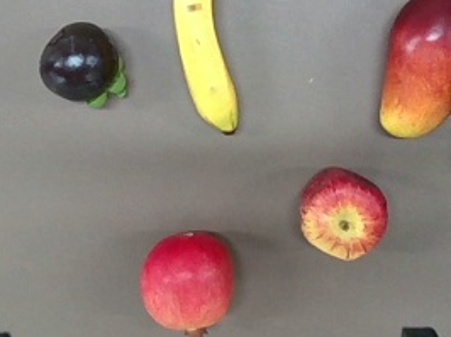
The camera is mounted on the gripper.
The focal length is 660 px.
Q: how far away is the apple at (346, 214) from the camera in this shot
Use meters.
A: 0.497 meters
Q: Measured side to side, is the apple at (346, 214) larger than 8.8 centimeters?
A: No
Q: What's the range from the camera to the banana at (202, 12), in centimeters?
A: 50.2 centimeters
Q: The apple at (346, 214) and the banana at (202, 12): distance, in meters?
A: 0.188 meters
